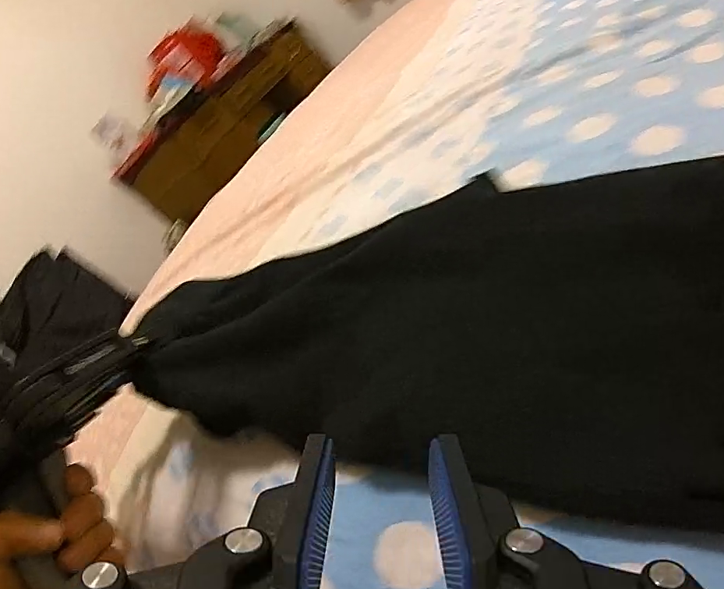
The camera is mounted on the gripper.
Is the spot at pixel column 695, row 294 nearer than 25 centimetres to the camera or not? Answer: Yes
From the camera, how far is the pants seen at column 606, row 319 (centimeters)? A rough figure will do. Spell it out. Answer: Sixteen centimetres
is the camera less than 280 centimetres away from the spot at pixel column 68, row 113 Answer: Yes
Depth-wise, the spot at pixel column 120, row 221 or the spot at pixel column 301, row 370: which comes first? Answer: The spot at pixel column 301, row 370
